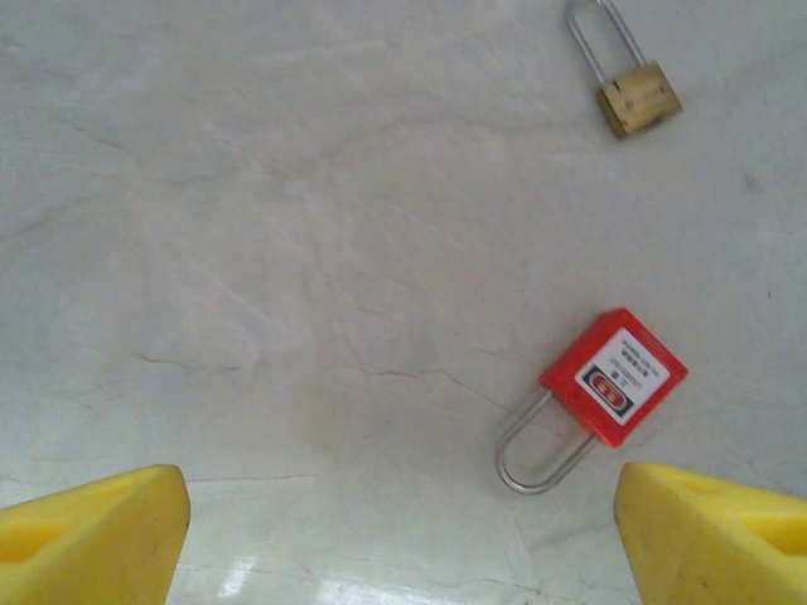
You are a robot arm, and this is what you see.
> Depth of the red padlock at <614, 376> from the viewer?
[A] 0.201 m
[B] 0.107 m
A
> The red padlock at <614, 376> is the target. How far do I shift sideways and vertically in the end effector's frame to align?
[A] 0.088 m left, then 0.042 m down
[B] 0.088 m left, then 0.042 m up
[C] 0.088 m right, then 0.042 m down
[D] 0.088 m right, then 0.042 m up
C
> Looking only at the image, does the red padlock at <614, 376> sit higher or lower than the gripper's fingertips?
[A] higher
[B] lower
A
